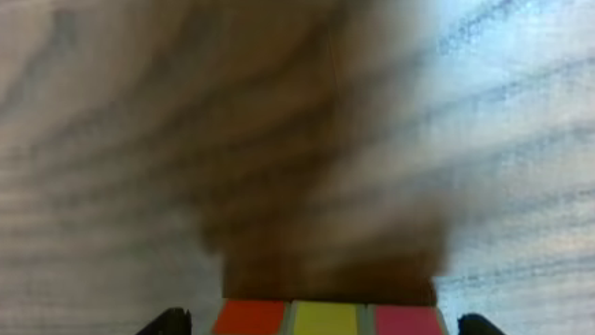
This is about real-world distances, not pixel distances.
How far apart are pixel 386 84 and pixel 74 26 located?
2.76 inches

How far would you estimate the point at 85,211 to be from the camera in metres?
0.117

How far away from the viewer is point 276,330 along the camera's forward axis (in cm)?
9.2

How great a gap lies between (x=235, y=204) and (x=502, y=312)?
0.243 feet

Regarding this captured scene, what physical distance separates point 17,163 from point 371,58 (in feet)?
0.298

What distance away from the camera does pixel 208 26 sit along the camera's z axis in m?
0.098

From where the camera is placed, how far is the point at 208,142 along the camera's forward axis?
106 millimetres

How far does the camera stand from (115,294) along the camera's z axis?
0.125 meters

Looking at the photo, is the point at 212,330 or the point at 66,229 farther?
the point at 66,229

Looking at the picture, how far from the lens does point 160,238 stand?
0.117 meters

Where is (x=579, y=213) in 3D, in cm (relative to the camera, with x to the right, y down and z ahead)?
(6.7, 1.1, 10.0)

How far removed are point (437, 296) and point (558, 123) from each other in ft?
0.168

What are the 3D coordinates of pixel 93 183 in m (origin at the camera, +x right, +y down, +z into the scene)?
(-0.051, 0.004, 0.114)

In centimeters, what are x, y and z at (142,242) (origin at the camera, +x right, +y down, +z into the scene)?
(-4.0, 2.0, 11.8)

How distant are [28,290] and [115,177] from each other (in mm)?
47

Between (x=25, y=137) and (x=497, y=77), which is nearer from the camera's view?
(x=497, y=77)

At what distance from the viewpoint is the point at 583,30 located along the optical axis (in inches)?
3.42

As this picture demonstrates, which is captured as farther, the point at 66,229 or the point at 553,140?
the point at 66,229

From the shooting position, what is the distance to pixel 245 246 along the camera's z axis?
114 mm

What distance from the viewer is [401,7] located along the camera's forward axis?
0.298ft

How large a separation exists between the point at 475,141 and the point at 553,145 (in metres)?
0.017
